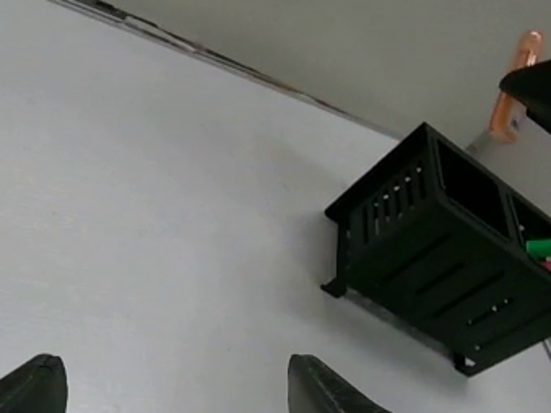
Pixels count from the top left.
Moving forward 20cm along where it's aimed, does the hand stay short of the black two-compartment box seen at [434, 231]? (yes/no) yes
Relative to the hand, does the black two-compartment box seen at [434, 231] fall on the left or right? right
